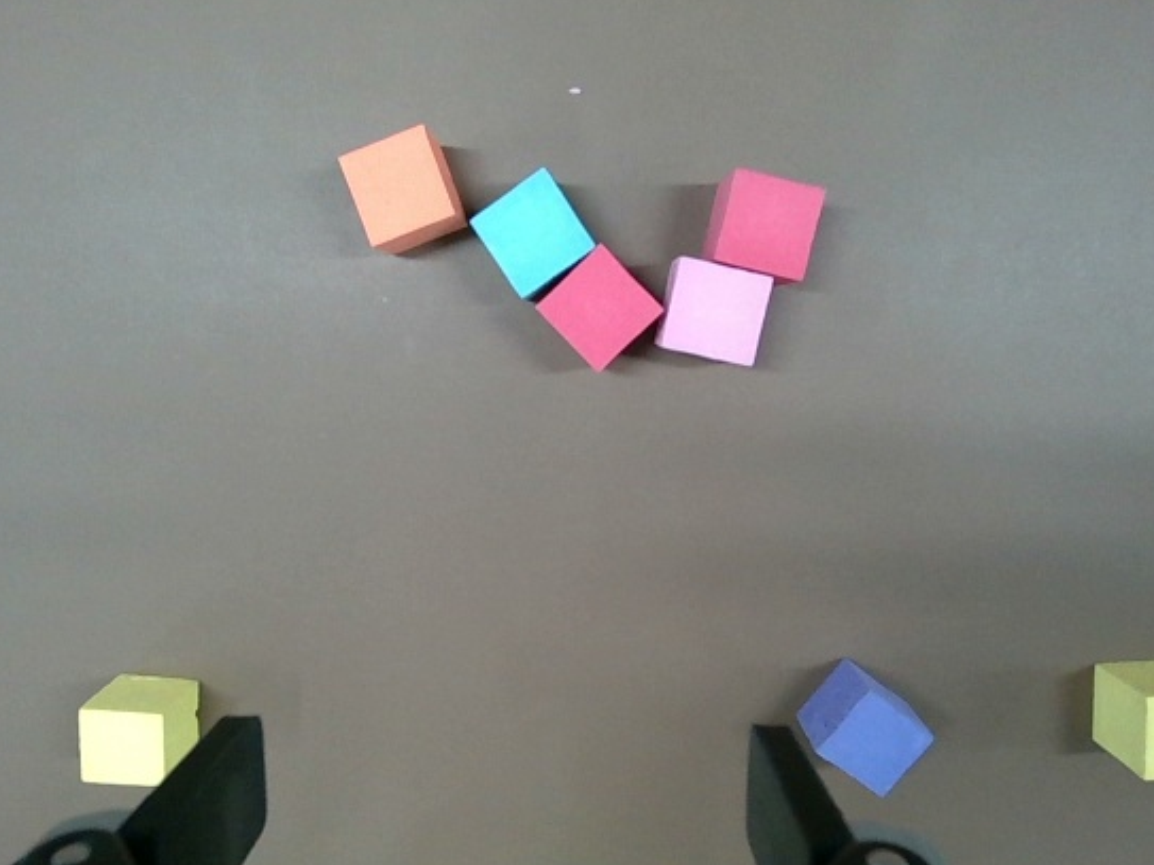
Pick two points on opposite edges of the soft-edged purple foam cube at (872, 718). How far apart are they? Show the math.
Actual size ≈ 6.7 cm
Edge pixels: (834, 764), (894, 692)
Size in the image = √((894 - 834)² + (764 - 692)²) = 94 px
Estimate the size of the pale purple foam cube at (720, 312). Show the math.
Actual size ≈ 6.5 cm
Edge pixels: (665, 299), (762, 323)
Size in the image = √((762 - 665)² + (323 - 299)²) = 100 px
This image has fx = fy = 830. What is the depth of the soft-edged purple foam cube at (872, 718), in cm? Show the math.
Distance = focal length × actual size / size in the image = 830 × 6.7 / 94 = 59.2 cm
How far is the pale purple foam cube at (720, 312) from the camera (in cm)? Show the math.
Distance = focal length × actual size / size in the image = 830 × 6.5 / 100 = 54.0 cm
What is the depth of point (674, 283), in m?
0.54
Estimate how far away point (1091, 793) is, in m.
0.65
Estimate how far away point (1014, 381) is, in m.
0.59
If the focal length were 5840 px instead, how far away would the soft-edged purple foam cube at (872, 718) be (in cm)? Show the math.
Distance = focal length × actual size / size in the image = 5840 × 6.7 / 94 = 416.3 cm
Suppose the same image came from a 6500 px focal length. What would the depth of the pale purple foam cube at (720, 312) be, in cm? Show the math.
Distance = focal length × actual size / size in the image = 6500 × 6.5 / 100 = 422.5 cm
